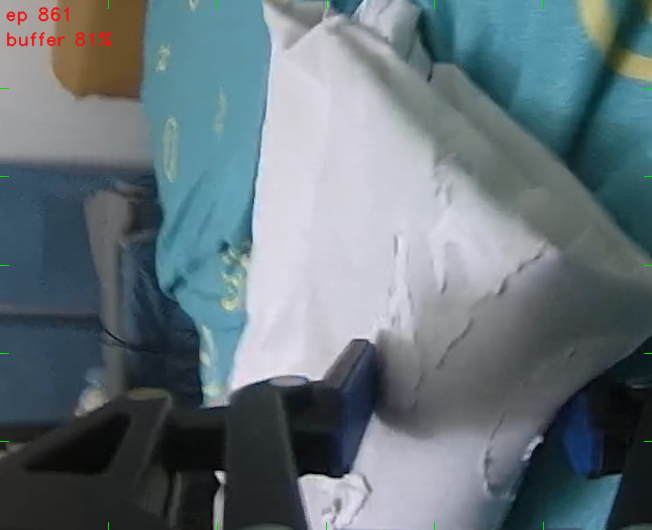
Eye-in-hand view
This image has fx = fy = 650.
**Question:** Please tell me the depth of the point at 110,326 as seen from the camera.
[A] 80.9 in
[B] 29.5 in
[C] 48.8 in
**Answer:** C

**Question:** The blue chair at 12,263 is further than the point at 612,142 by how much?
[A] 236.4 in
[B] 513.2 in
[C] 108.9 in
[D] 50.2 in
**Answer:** D

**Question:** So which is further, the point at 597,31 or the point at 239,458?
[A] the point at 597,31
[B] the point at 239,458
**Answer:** A

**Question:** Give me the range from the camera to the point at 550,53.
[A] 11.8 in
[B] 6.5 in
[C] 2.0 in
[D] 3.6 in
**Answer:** B

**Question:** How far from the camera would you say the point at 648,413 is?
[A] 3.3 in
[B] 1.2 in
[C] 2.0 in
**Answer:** A

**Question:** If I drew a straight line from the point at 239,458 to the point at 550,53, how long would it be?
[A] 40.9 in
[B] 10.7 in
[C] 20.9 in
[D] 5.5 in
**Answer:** D

